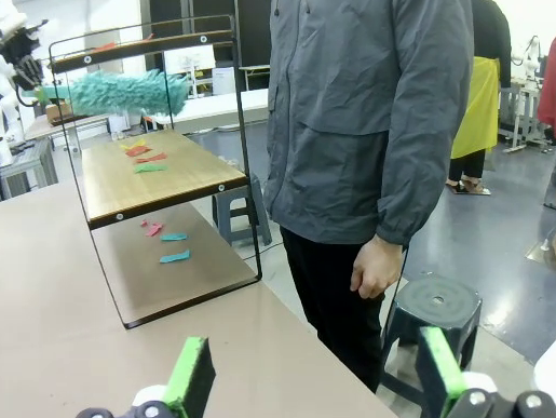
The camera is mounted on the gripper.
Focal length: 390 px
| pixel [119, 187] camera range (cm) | 50.1 |
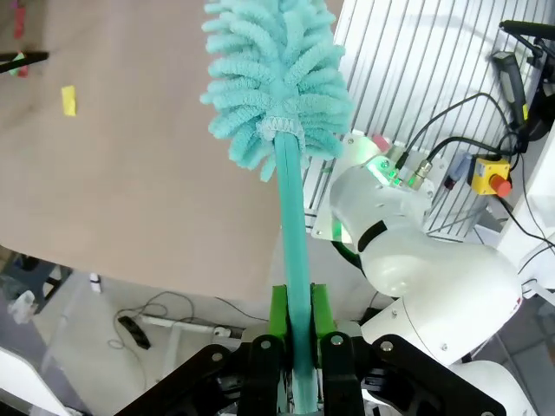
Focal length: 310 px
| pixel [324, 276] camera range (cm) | 169.0 |
